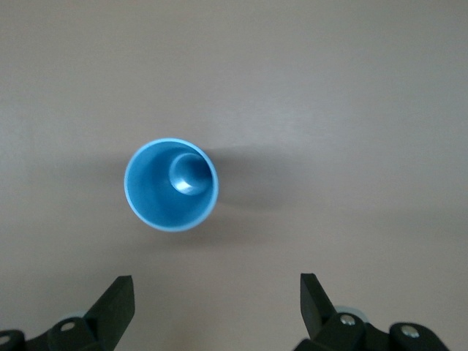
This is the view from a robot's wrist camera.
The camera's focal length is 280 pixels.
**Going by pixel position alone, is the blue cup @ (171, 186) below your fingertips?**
No.

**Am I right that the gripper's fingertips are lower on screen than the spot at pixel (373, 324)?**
No.

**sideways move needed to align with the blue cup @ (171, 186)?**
The lateral move that lines the hand up with the blue cup @ (171, 186) is 6.8 cm to the left.

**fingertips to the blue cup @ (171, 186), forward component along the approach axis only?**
Along the gripper's pointing direction, the blue cup @ (171, 186) lies ahead of the fingertips by 19.5 cm.

